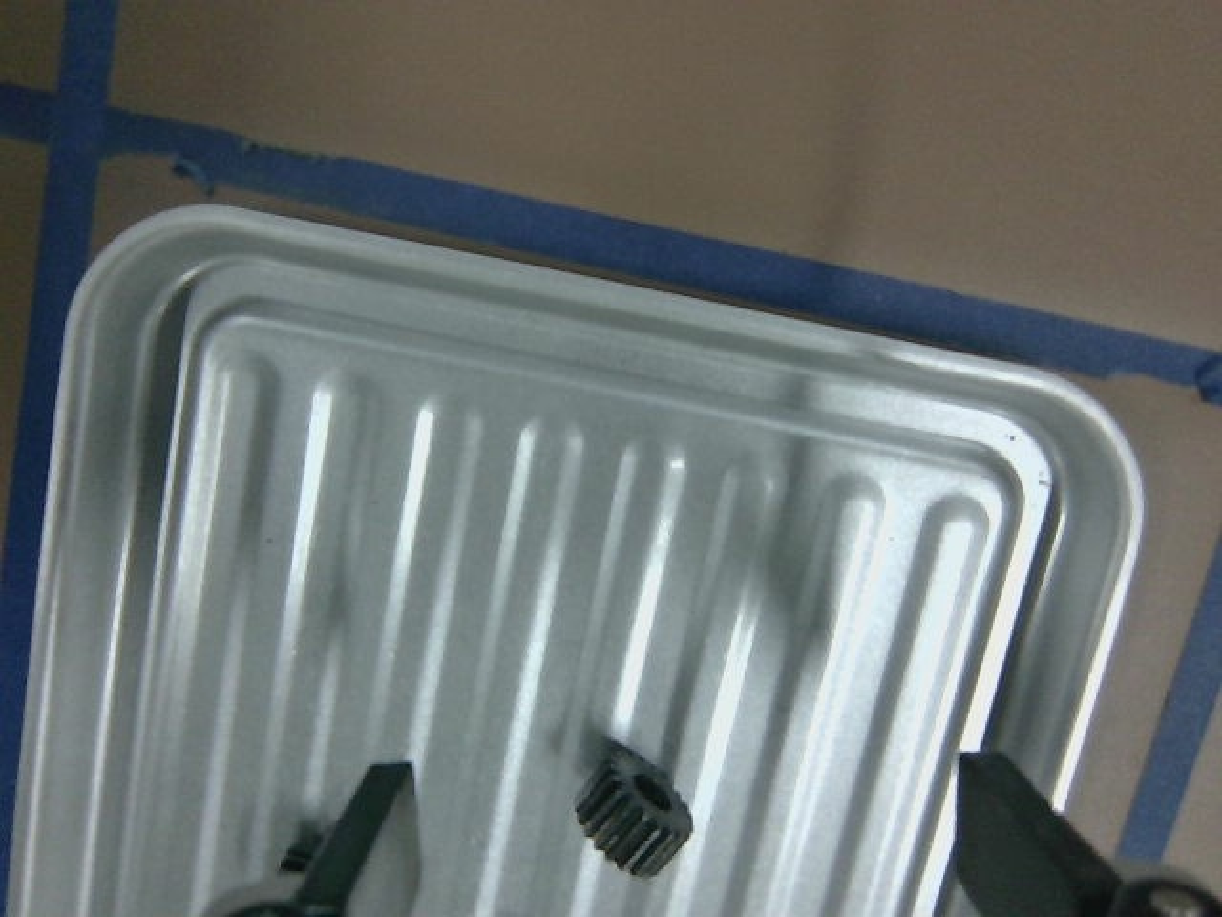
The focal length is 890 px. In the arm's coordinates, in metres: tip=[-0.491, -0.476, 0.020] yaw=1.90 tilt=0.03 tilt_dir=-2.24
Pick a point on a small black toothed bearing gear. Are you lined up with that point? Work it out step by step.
Small black toothed bearing gear: at (634, 816)
Spot straight below the gripper: (674, 730)
Offset right in the image ≈ -0.009 m
Offset up in the image ≈ -0.010 m
Image right, in the arm's axes = (cos(yaw), sin(yaw)) = (cos(1.90), sin(1.90)) = (-0.323, 0.946)
Image up, in the arm's axes = (-sin(yaw), cos(yaw)) = (-0.946, -0.323)
Move = offset right × image right + offset up × image up = -0.009 × (-0.323, 0.946) + (-0.010) × (-0.946, -0.323) = (0.012, -0.005) m
Target = tip + move = (-0.491, -0.476) + (0.012, -0.005) = (-0.479, -0.481) m
Length of the move = √(0.012² + (-0.005)²) = 0.013 m
Lined up (within 0.02 m)? 0.013 < 0.02, so yes
